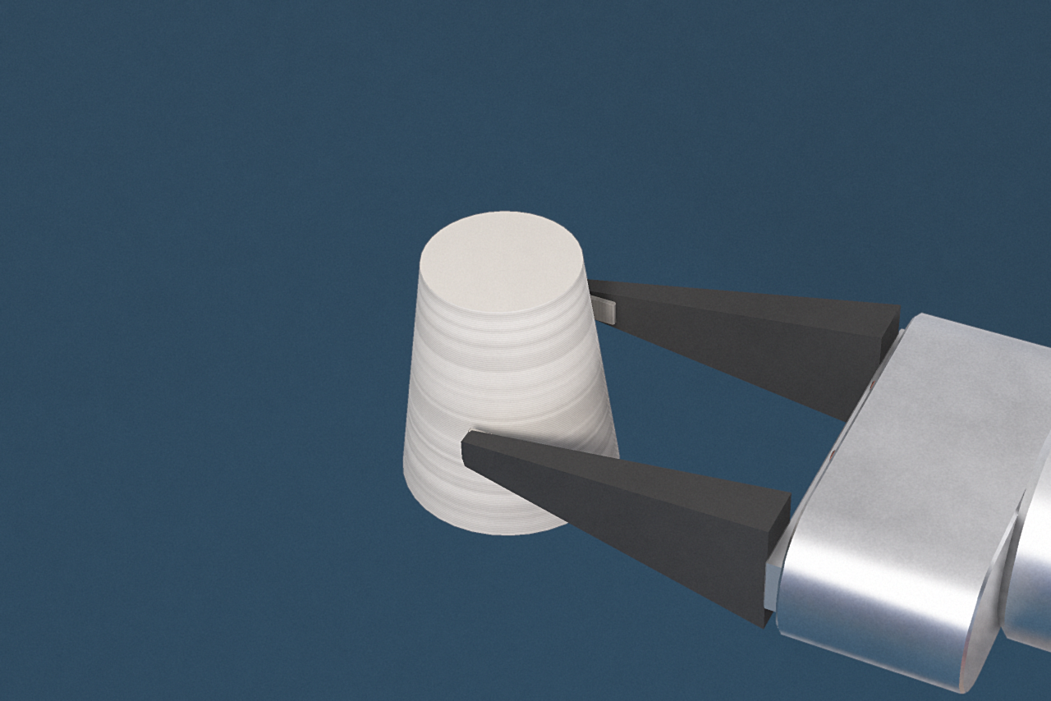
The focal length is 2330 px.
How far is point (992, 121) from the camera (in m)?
2.99
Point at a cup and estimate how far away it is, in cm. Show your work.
Position in the image: (501, 364)
Endpoints: (466, 218), (524, 533)
Size in pixels = sqrt((524 - 466)^2 + (533 - 218)^2) = 320 px
Actual size ≈ 10.2 cm
Distance = focal length * actual size / size in pixels = 2330 * 10.2 / 320 = 74.3 cm
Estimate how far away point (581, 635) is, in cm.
228.2
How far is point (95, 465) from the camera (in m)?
2.45
